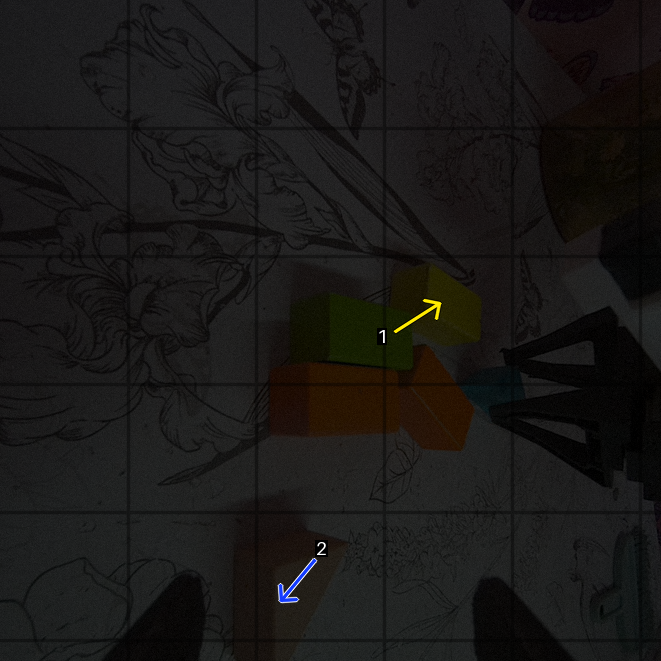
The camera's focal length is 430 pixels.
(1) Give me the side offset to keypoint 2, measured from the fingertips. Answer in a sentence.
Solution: Lining my fingers up with keypoint 2 takes a sideways move of 2.4 centimetres to the left.
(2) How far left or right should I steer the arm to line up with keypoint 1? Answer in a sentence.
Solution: The sideways correction needed to align the end effector with keypoint 1 is 5.7 centimetres to the right.
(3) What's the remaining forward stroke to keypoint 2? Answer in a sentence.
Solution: Only counting the approach direction, keypoint 2 is forward of the fingertip plane by 4.6 centimetres.
